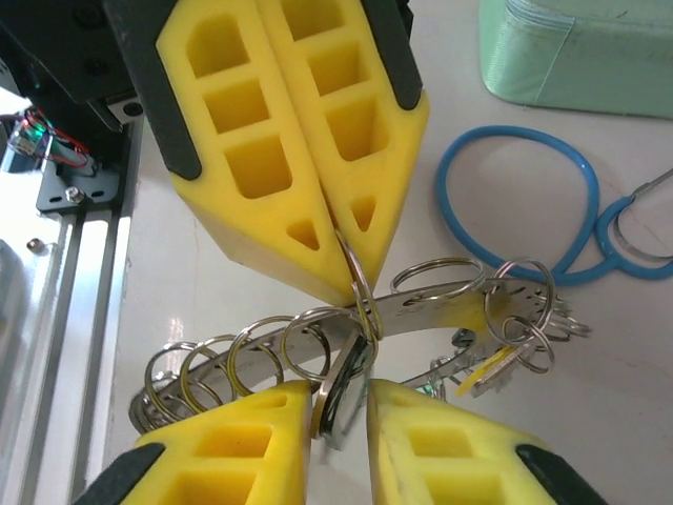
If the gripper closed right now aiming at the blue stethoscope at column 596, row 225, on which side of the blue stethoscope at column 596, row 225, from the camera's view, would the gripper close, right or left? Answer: Left
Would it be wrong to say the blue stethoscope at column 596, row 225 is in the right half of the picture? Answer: No
